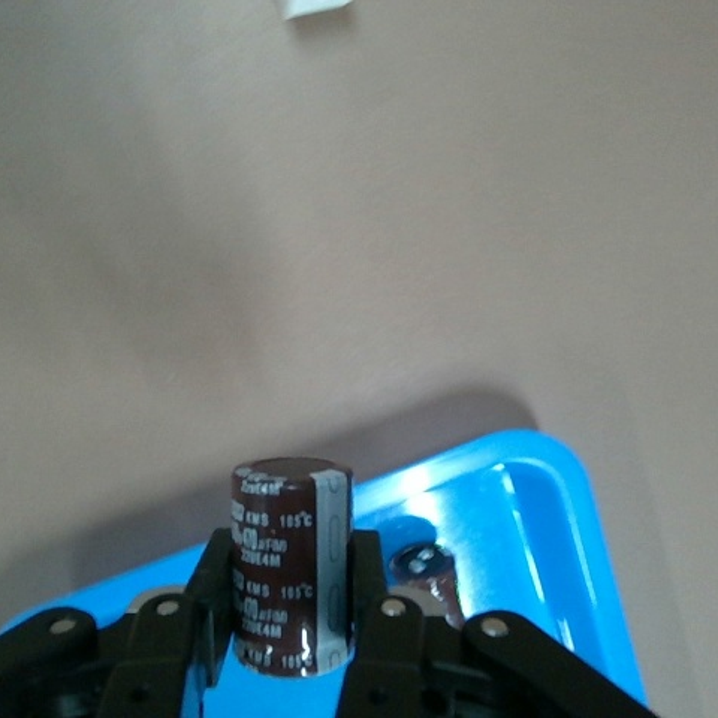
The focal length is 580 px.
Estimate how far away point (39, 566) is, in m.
0.25
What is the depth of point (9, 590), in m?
0.25
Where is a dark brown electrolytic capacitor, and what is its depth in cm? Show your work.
Location: (292, 569)
Edge pixels: (234, 568), (347, 568)
Span in pixels = 347 − 234 = 113 px
Physical span ≈ 2.7 cm
Depth = focal length × physical span / span in pixels = 580 × 2.7 / 113 = 13.9 cm
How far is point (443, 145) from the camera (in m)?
0.24
